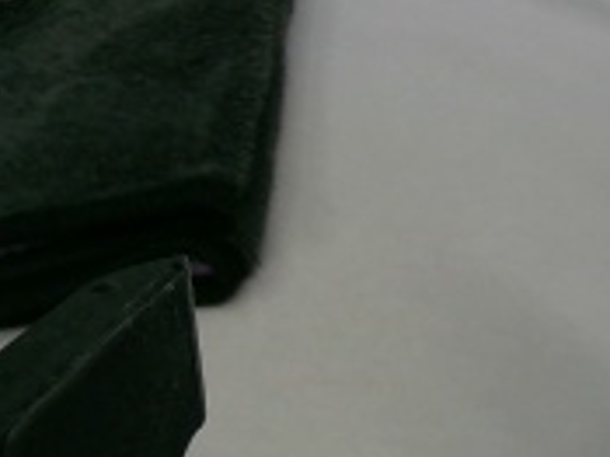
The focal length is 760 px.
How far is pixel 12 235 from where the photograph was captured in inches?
8.89

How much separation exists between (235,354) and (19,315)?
70 mm

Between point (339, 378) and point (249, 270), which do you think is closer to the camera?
point (339, 378)

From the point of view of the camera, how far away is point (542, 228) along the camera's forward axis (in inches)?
7.42

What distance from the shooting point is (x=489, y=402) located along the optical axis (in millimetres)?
165

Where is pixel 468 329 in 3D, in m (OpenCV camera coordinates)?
(0.040, 0.024, 0.178)

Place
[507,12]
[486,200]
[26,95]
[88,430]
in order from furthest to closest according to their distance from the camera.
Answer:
[26,95] → [507,12] → [486,200] → [88,430]

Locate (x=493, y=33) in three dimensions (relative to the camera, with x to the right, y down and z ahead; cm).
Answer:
(6.2, -6.4, 24.2)

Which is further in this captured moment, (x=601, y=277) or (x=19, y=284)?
(x=19, y=284)

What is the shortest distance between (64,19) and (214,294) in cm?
14.2

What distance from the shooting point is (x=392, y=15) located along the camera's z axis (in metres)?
0.267

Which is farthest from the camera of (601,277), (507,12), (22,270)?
(507,12)

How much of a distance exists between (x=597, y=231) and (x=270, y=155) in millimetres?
101

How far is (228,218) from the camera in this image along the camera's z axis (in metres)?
0.207

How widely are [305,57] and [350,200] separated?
0.072 metres

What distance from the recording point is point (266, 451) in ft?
0.585

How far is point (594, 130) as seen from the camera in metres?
0.202

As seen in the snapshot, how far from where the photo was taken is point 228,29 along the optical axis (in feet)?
0.843

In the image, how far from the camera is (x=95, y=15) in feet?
0.960

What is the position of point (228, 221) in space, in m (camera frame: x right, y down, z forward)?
(-0.019, -0.002, 0.207)

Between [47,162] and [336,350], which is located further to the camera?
[47,162]

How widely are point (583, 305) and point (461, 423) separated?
4.0 centimetres

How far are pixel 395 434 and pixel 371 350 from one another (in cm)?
2.3
